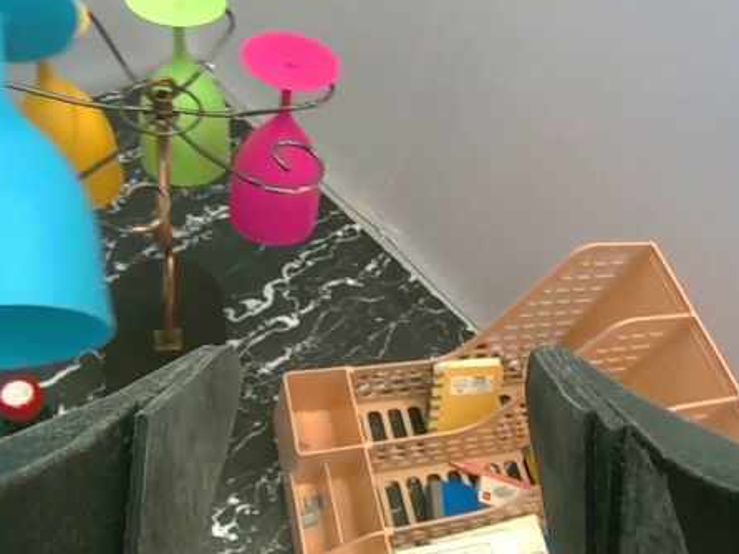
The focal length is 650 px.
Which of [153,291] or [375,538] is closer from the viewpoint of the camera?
[375,538]

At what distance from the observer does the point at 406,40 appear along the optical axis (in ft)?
2.454

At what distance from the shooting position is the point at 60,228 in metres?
0.261

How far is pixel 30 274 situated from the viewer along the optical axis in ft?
0.798

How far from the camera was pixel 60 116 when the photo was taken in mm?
523

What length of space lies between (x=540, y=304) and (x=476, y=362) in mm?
99

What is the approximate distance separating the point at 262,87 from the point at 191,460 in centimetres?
89.8

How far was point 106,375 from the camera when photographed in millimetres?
661

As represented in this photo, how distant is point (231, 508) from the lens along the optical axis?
62.7cm

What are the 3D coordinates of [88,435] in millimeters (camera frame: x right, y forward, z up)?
(-38, 90, -21)

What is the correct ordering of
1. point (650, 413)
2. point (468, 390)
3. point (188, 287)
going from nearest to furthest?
point (650, 413), point (468, 390), point (188, 287)

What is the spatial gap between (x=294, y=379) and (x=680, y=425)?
0.563 meters

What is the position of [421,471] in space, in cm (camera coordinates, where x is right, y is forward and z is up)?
(5.6, 68.7, -20.6)

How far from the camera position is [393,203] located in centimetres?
87.5

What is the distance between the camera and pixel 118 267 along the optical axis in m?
0.759

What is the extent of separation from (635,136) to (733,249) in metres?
0.141

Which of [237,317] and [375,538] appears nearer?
[375,538]

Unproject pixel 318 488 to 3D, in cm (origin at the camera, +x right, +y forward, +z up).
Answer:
(-4.9, 63.8, -20.6)

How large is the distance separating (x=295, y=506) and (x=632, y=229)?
43.0 centimetres

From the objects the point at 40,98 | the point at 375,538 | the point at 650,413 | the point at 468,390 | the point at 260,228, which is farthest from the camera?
the point at 468,390

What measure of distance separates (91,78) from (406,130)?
1.510ft

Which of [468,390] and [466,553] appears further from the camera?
[468,390]

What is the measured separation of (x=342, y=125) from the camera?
2.882 ft
